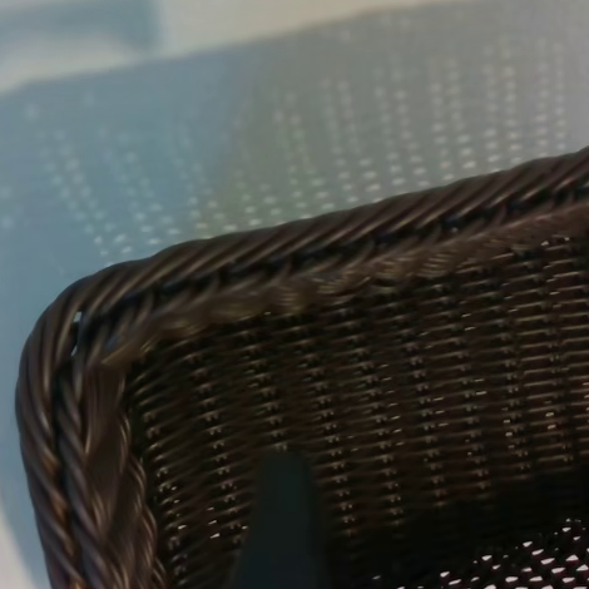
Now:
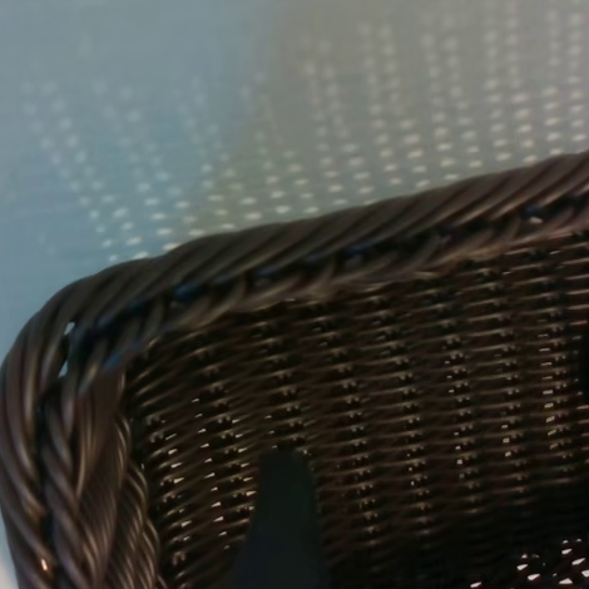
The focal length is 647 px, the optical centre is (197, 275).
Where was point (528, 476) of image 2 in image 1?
[488, 473]
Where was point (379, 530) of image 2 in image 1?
[353, 520]
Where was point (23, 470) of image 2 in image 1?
[42, 430]
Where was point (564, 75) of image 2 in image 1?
[502, 119]
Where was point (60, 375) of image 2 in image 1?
[71, 355]
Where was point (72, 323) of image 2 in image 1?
[79, 312]
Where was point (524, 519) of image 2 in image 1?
[487, 513]
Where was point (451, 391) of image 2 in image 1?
[414, 393]
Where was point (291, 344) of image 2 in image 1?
[270, 350]
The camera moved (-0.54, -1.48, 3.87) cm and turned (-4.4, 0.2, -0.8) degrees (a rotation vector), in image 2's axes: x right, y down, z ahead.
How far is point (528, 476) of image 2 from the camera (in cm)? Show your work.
Same point in image 1: (488, 473)
Lens distortion: small
Without the rotation = (488, 473) rotated by (4.4, -0.2, 0.8) degrees = (477, 423)
Disparity in y = 423 − 476 = -53 px
Pixels from centre = 423 − 275 = 148 px
Depth = (focal length × move down − pixels from centre × move ahead) ÷ disparity = (647 × (-1.48) − 148 × 3.87) ÷ (-53) = (-957.56 − 572.76) ÷ (-53) = -1530.32 ÷ (-53) = 28.9 cm
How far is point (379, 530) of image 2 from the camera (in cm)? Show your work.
Same point in image 1: (353, 520)
Lens distortion: small
Without the rotation = (353, 520) rotated by (4.4, -0.2, 0.8) degrees = (344, 467)
Disparity in y = 467 − 530 = -63 px
Pixels from centre = 467 − 275 = 192 px
Depth = (focal length × move down − pixels from centre × move ahead) ÷ disparity = (647 × (-1.48) − 192 × 3.87) ÷ (-63) = (-957.56 − 743.04) ÷ (-63) = -1700.6 ÷ (-63) = 27.0 cm
